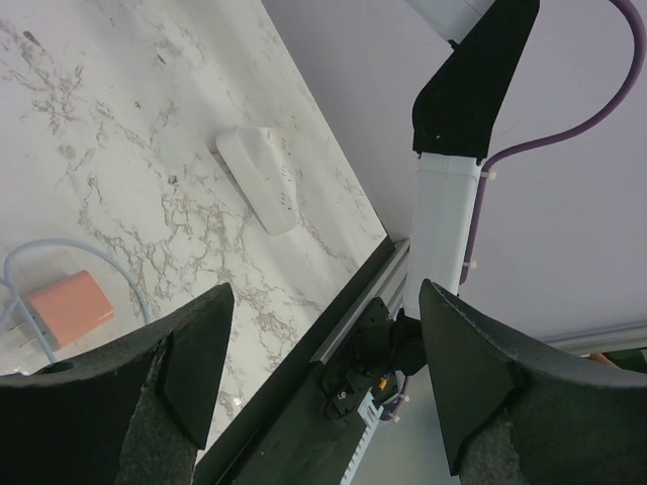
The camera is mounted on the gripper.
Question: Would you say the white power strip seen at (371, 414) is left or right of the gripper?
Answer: right

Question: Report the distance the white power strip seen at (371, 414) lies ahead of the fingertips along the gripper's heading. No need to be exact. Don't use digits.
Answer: eight centimetres

